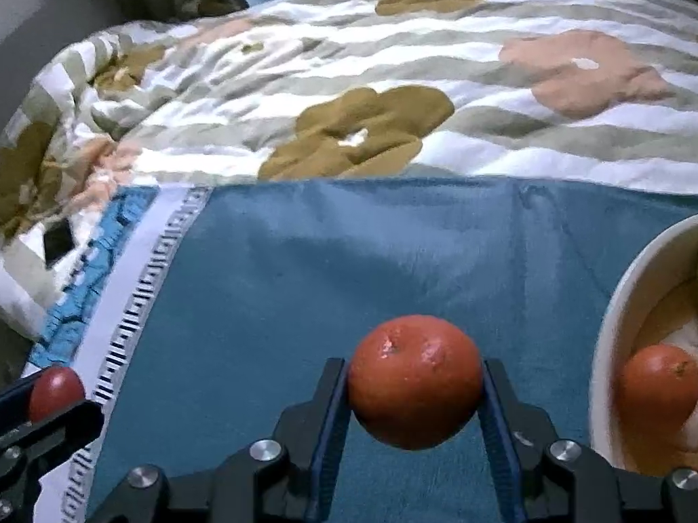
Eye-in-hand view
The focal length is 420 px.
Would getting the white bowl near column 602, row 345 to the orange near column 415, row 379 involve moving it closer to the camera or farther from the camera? closer
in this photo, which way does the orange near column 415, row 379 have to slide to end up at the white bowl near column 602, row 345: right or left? right
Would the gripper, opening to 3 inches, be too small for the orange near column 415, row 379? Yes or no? no
